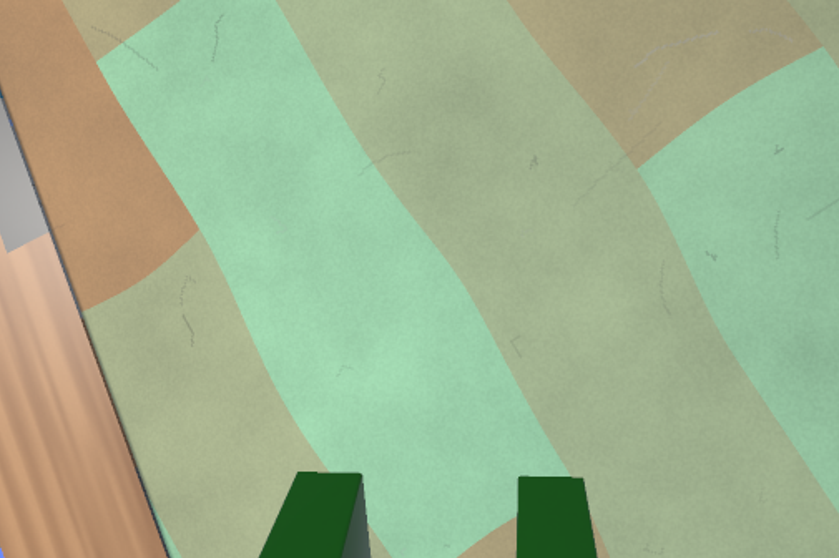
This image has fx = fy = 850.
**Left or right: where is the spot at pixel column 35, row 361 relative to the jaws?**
Left

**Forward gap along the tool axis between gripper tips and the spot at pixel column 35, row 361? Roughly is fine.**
9 cm

